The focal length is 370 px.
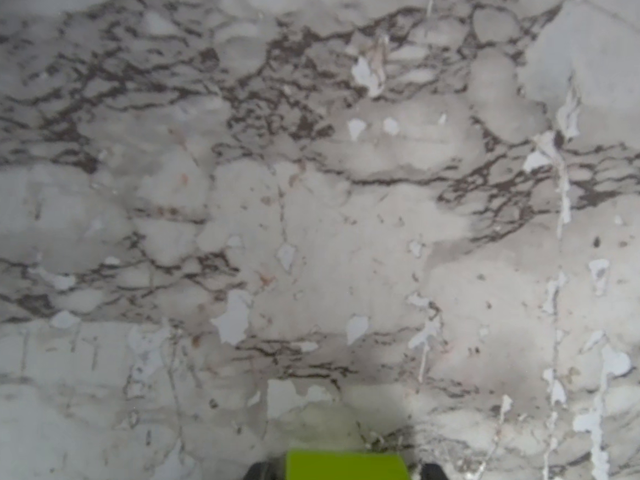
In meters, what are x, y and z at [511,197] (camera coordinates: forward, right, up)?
(0.099, 0.052, 0.010)

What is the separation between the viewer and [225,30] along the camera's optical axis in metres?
0.093

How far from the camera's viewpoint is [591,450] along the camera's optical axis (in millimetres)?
103

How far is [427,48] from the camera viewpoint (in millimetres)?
96

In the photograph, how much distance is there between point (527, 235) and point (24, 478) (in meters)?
0.143

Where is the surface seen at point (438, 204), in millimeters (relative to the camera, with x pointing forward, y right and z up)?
(98, 32, 9)

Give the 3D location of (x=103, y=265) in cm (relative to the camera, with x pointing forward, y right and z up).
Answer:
(9.2, -5.2, -0.6)

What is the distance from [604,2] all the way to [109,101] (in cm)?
12.8

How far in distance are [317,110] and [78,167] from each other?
0.189 feet

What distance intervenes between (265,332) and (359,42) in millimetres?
72

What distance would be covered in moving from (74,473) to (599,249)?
0.151 m

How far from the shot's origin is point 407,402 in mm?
99

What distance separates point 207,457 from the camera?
0.095 m

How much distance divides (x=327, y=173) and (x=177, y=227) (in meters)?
0.039

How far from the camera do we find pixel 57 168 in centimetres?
9.1

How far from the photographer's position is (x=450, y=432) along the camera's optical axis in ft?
0.327

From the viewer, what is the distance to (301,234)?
0.312 ft

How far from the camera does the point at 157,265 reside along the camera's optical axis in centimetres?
9.3
